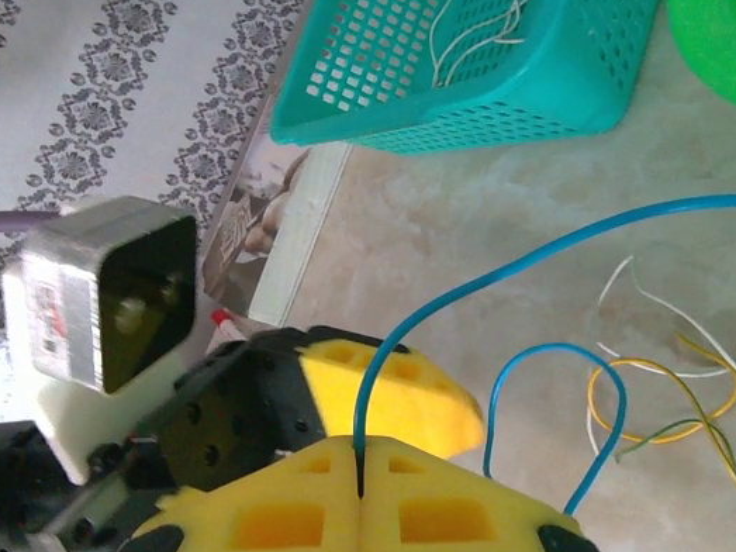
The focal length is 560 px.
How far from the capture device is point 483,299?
1.096ft

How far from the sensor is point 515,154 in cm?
35.1

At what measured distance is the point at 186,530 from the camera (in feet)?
0.208

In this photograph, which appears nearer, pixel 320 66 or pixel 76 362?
pixel 76 362

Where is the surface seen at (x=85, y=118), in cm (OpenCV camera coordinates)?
(-31.0, -17.2, 59.0)

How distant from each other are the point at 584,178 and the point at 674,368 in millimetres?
115

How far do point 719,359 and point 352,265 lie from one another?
0.935 ft

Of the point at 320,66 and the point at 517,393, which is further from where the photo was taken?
the point at 320,66

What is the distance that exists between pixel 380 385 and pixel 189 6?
601 mm

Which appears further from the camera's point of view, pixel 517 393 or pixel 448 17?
pixel 448 17

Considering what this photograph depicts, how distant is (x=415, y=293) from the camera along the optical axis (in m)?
0.384

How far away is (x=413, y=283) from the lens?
39.0 cm

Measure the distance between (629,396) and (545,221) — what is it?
0.109 meters

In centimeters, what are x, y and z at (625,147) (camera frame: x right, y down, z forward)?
(13.4, -6.7, 28.9)

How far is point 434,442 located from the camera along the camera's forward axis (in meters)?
0.180

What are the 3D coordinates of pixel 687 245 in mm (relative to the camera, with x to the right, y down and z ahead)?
(142, -14, 248)

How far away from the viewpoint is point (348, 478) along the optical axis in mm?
76

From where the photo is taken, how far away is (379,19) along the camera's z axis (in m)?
0.438

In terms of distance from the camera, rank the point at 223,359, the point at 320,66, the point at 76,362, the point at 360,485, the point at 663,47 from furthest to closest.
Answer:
the point at 320,66, the point at 663,47, the point at 223,359, the point at 76,362, the point at 360,485

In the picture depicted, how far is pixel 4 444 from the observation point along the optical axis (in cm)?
18.8

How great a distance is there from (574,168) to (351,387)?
20.2 cm

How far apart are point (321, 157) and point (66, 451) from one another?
39.4 cm

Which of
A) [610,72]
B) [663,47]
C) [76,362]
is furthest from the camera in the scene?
[663,47]
